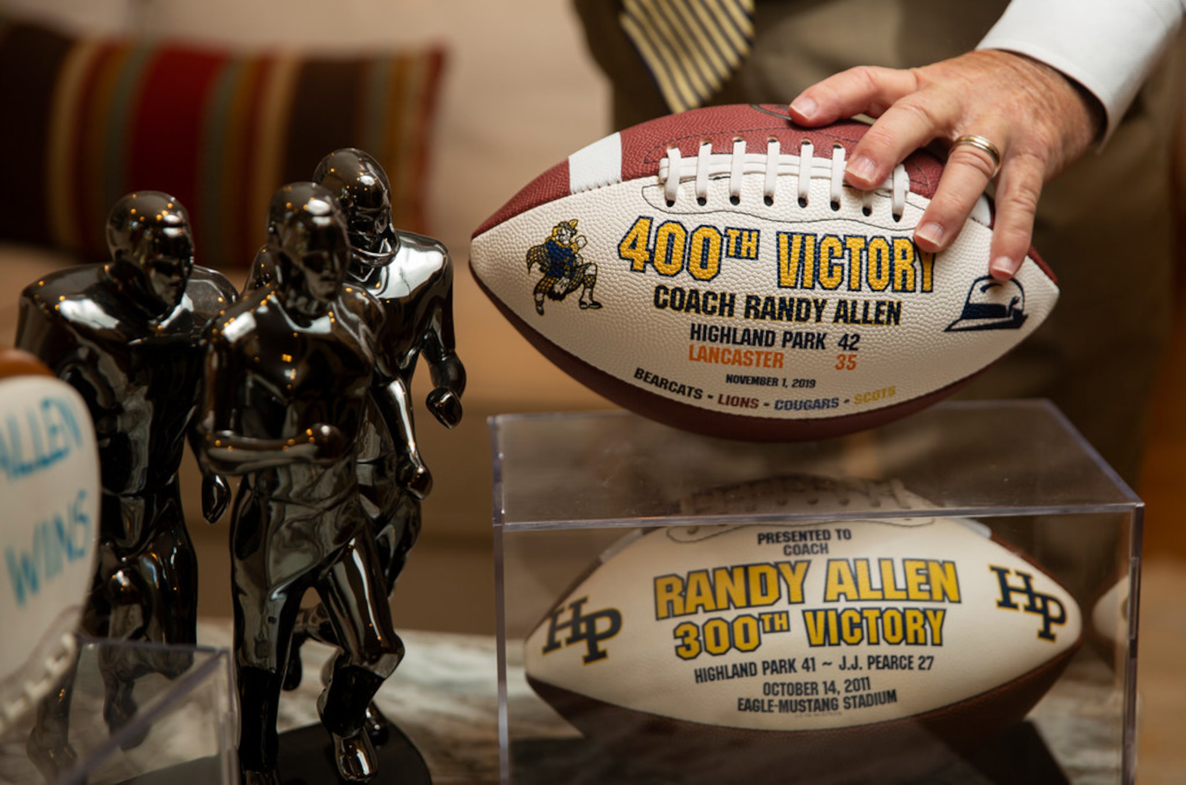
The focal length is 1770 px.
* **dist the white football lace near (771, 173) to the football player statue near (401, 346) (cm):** 19
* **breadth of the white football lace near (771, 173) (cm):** 3
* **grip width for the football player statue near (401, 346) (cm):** 11
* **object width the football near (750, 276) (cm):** 16
